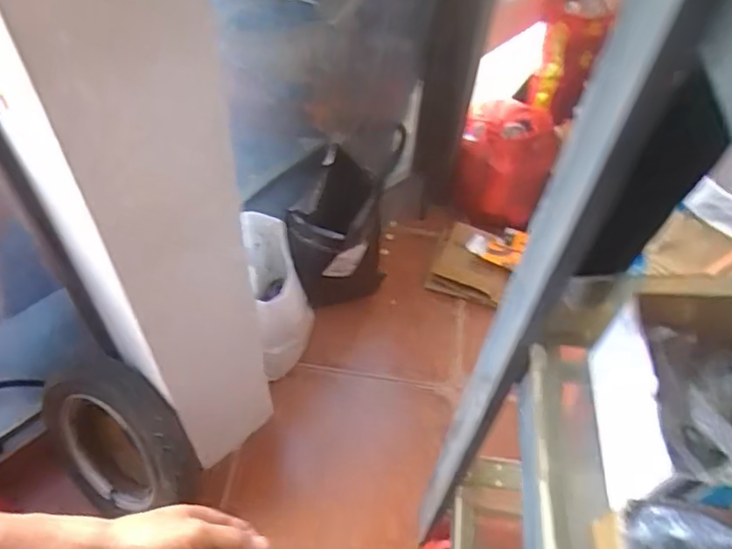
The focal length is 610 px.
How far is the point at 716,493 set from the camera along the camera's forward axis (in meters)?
0.46

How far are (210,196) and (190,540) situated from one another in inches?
20.03

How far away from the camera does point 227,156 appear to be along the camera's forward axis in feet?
2.69

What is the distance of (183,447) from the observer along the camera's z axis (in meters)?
1.04

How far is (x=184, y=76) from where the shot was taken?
0.66 m

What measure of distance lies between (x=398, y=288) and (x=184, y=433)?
0.75m

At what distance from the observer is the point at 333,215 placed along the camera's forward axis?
133.1 cm

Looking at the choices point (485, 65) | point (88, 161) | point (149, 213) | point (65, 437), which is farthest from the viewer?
point (485, 65)

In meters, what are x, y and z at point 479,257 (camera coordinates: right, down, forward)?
(0.301, -0.045, 1.644)

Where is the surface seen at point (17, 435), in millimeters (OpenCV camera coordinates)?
(-712, 329, 1201)

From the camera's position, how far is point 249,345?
44.96 inches

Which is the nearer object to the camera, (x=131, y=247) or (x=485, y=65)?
(x=131, y=247)

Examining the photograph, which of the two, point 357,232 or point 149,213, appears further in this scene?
point 357,232

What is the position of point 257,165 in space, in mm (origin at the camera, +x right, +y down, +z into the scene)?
(-235, -233, 1299)

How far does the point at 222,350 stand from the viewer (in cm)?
106.1

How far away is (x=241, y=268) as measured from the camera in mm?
949

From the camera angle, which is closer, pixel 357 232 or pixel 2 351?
pixel 2 351

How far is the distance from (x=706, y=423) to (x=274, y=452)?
101.8 cm

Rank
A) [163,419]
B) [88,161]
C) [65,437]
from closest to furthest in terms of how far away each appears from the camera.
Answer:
[88,161] → [163,419] → [65,437]

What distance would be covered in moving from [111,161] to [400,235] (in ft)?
3.76

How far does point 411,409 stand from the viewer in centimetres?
143.8

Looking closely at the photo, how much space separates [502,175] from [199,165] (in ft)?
3.52

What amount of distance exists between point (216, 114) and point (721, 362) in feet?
2.04
